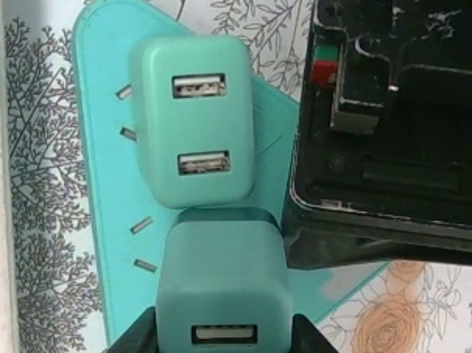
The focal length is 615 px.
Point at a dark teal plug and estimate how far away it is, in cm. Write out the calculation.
Location: (223, 342)
Endpoints: (158, 330), (290, 330)
Size in pixels = 290 - 158 = 132 px
Physical size ≈ 2.5 cm
Depth = focal length × physical size / size in pixels = 615 × 2.5 / 132 = 11.6 cm
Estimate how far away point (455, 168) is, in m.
0.125
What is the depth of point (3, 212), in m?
0.177
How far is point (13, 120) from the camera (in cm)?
20.0
